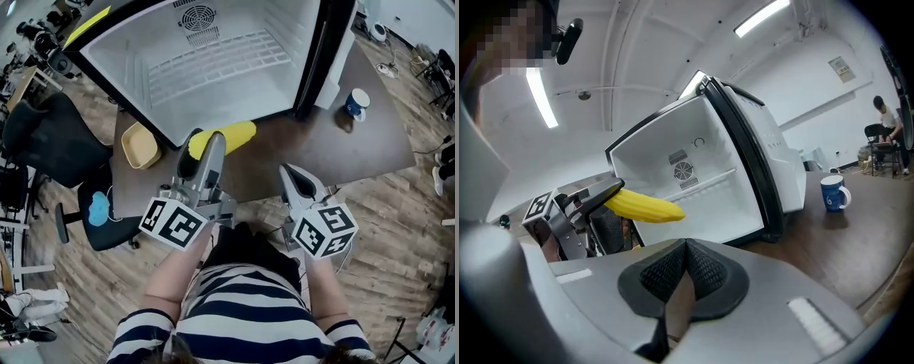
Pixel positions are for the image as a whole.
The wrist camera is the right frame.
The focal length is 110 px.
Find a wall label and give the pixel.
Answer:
[839, 66]

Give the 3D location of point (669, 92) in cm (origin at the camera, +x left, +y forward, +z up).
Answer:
(40.8, 216.7, 226.9)

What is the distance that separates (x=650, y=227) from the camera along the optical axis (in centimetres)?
39.3

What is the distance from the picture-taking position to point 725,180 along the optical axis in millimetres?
459

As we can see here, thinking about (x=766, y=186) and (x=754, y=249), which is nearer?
(x=766, y=186)

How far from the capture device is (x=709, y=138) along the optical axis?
0.45 metres

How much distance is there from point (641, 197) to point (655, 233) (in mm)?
288

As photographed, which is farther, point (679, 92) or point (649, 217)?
point (679, 92)

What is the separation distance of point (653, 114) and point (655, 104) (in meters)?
2.99

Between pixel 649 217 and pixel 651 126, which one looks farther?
pixel 651 126

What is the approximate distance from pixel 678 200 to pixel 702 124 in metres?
0.36

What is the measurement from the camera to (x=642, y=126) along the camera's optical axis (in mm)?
307

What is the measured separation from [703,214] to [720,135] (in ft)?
1.14

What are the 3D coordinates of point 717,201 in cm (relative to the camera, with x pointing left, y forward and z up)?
(-14.4, 47.2, -8.2)

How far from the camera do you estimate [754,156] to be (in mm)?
211

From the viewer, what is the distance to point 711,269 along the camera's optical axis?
0.07 m

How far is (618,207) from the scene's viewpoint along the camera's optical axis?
0.16 metres

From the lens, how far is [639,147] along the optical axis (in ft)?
1.31
